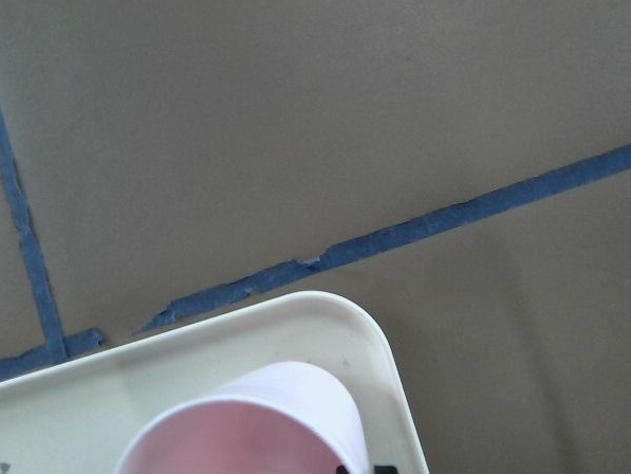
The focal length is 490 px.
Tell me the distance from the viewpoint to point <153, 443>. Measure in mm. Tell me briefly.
168 mm, roughly.
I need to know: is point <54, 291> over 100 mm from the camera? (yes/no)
Yes.
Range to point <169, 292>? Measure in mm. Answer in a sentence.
I'd say 233 mm.
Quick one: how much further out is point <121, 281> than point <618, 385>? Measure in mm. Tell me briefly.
33 mm.
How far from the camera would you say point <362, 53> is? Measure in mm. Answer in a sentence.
That's 227 mm.
